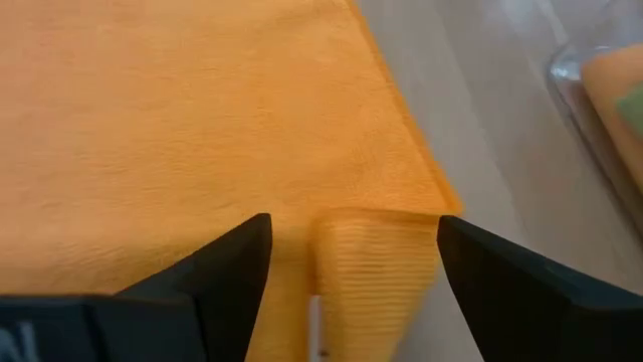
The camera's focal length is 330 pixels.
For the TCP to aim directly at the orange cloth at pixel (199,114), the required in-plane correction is 59 mm to the left and 36 mm up.
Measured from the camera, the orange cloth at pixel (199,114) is 129 mm away.
